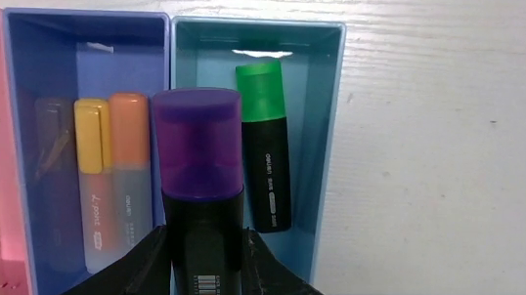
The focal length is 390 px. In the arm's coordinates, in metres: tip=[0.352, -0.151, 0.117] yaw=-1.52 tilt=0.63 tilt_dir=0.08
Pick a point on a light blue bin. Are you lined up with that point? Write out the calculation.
Light blue bin: at (209, 46)
Where the gripper would land if it went straight down: (206, 237)
Gap right in the picture ≈ -0.004 m
Gap up in the picture ≈ 0.080 m
Picture right, in the arm's axes = (cos(yaw), sin(yaw)) = (cos(-1.52), sin(-1.52)) = (0.051, -0.999)
Picture up, in the arm's axes = (-sin(yaw), cos(yaw)) = (0.999, 0.051)
Move = gap right · picture right + gap up · picture up = -0.004 · (0.051, -0.999) + 0.080 · (0.999, 0.051) = (0.080, 0.008) m
Goal = tip + move = (0.352, -0.151) + (0.080, 0.008) = (0.432, -0.143) m
Length of the move = √(0.080² + 0.008²) = 0.080 m
Lined up (within 0.02 m)? 0.080 ≥ 0.02, so no
